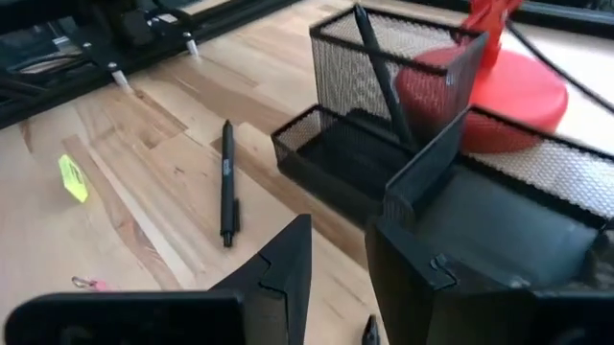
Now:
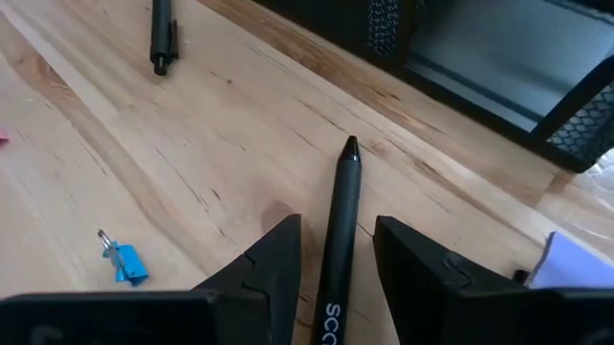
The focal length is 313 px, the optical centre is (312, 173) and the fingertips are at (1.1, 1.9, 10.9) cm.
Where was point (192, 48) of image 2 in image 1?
[250, 222]
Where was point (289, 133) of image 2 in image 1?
[324, 305]
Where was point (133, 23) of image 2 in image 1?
[205, 196]
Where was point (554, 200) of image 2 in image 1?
out of view
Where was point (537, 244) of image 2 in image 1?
out of view
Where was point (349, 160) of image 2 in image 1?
[369, 337]
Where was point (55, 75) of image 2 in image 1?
[146, 239]
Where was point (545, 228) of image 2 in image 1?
out of view
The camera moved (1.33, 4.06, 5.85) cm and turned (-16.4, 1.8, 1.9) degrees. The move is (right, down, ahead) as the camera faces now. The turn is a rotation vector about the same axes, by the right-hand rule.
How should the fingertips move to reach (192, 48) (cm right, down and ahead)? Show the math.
Match in image 1: (250, 222)
Lens distortion: small
With the camera's turn undone = (250, 222) rotated by (16.4, -1.8, -1.9) degrees = (240, 134)
Shift in y = 134 - 48 = 86 px
Pixels from centre = 134 - 173 = -39 px
Depth = (focal length * move down - pixels from centre * move ahead) / shift = (313 * 4.06 - (-39) * 5.85) / 86 = (1270.78 - (-228.15)) / 86 = 1498.93 / 86 = 17.4 cm
Right of the camera = (x - centre x) * depth / focal length = (192 - 312) * 17.4 / 313 = -6.7 cm
Down from the camera = (y - centre y) * depth / focal length = (48 - 173) * 17.4 / 313 = -6.9 cm
Offset = (right, down, depth) - fingertips = (-6.7, -6.9, 17.4) - (1.1, 1.9, 10.9) = (-7.8, -8.8, 6.5) cm
Between the fingers? no
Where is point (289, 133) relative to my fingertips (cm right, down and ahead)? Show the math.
Match in image 1: (324, 305)
Lens distortion: small
With the camera's turn undone = (324, 305) rotated by (16.4, -1.8, -1.9) degrees = (316, 208)
Shift in y = 208 - 133 = 75 px
Pixels from centre = 208 - 173 = 35 px
Depth = (focal length * move down - pixels from centre * move ahead) / shift = (313 * 4.06 - 35 * 5.85) / 75 = (1270.78 - 204.75) / 75 = 1066.03 / 75 = 14.2 cm
Right of the camera = (x - centre x) * depth / focal length = (289 - 312) * 14.2 / 313 = -1.0 cm
Down from the camera = (y - centre y) * depth / focal length = (133 - 173) * 14.2 / 313 = -1.8 cm
Offset = (right, down, depth) - fingertips = (-1.0, -1.8, 14.2) - (1.1, 1.9, 10.9) = (-2.1, -3.7, 3.3) cm
Between the fingers? no
